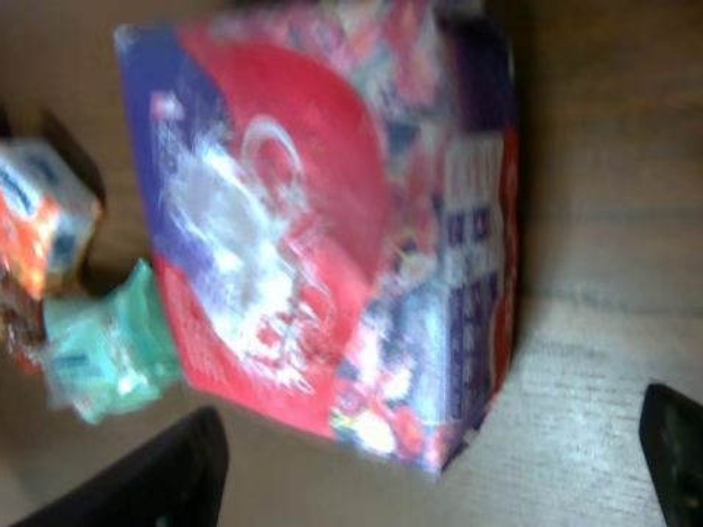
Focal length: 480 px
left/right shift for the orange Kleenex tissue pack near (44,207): left by 19 cm
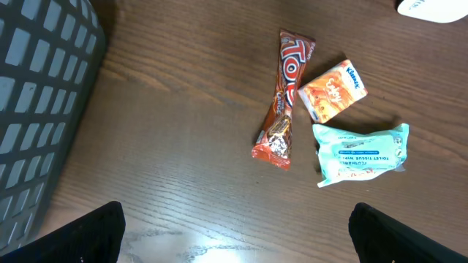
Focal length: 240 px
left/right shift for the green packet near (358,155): right by 15 cm
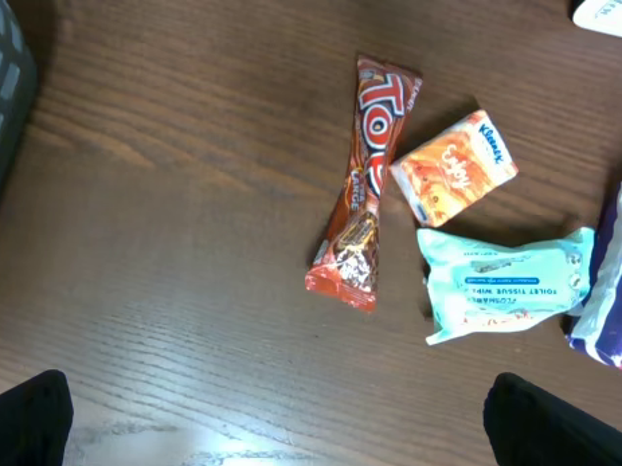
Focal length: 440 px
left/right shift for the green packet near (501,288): right by 15 cm
